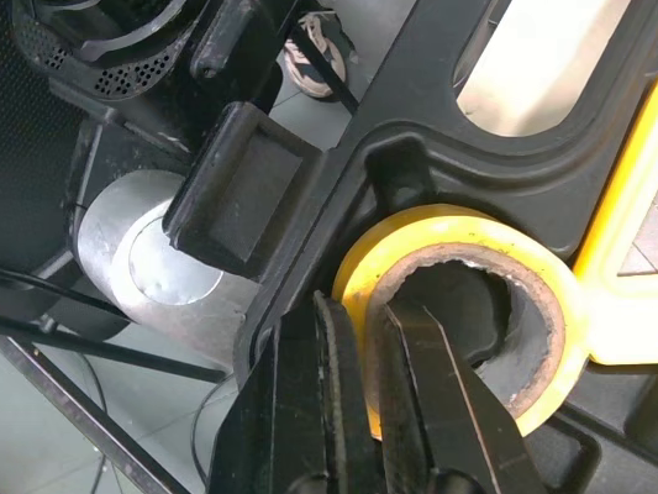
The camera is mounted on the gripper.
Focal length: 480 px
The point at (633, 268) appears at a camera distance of 105 mm.
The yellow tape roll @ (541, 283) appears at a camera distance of 92 mm.
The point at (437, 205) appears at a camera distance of 103 mm.
